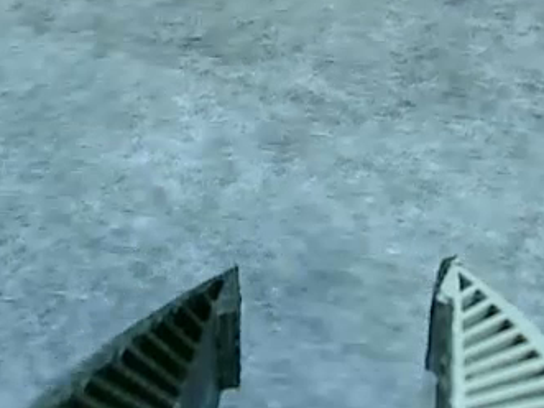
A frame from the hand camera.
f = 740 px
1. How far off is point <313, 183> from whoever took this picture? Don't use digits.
One hundred eighty-one millimetres
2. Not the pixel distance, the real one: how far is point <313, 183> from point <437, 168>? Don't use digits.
Thirty millimetres
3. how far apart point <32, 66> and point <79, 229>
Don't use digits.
Fifty-six millimetres
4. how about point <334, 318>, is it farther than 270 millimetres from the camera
No
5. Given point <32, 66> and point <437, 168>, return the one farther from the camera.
Point <32, 66>
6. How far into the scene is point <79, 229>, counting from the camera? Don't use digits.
One hundred eighty-five millimetres
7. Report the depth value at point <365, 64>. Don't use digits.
One hundred ninety-three millimetres
